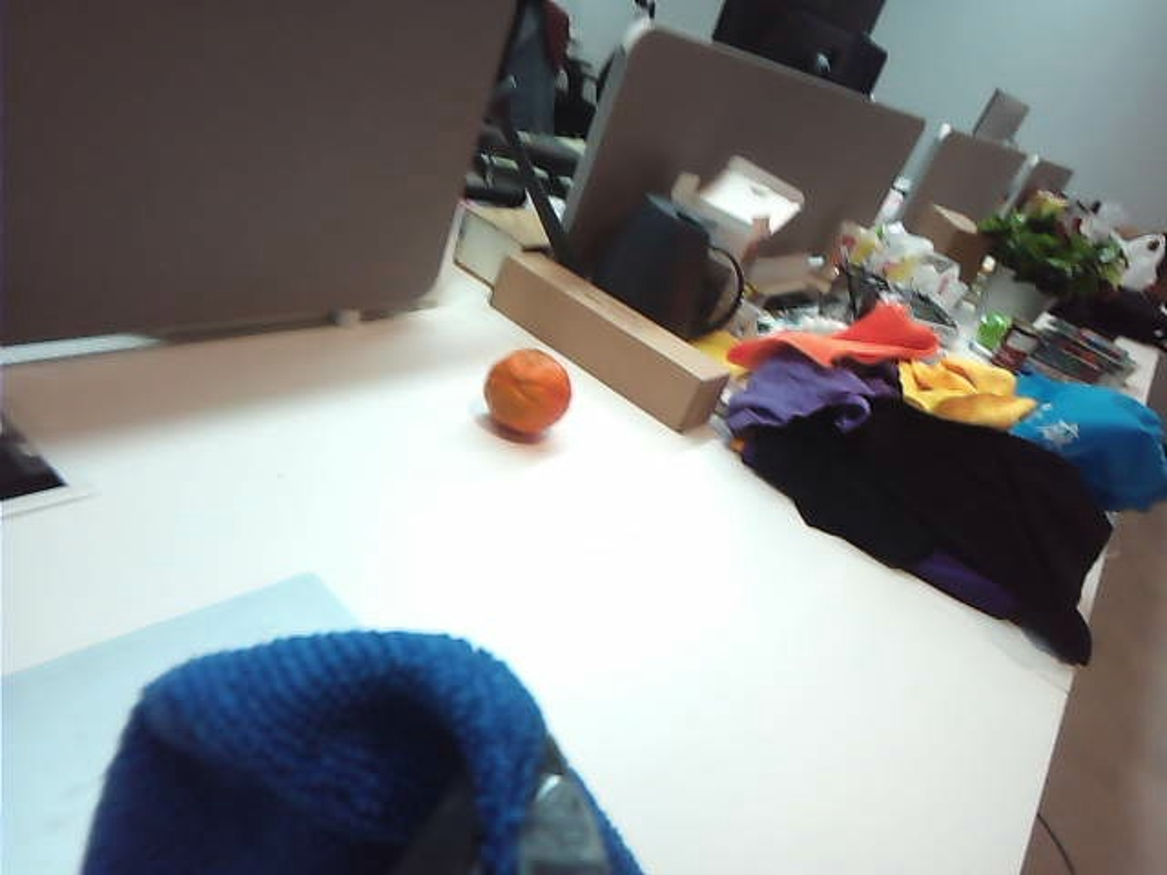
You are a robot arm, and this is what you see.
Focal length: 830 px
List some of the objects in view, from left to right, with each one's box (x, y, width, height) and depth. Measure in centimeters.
- light blue sheet: [0, 576, 356, 299], 36.6 cm
- brown cardboard box: [454, 204, 95, 82], 107.0 cm
- orange fruit: [485, 348, 86, 88], 73.7 cm
- brown cardboard box: [491, 253, 238, 177], 88.5 cm
- black electric kettle: [593, 195, 151, 144], 98.6 cm
- purple cloth: [726, 348, 175, 86], 86.6 cm
- orange cloth: [728, 303, 211, 67], 95.3 cm
- black cloth: [744, 399, 366, 265], 84.1 cm
- yellow cloth: [899, 357, 137, 73], 88.5 cm
- purple cloth: [910, 552, 109, 66], 79.1 cm
- brown cardboard box: [914, 204, 76, 79], 219.7 cm
- green potted plant: [979, 191, 148, 130], 195.1 cm
- bright blue cloth: [1012, 374, 155, 136], 101.5 cm

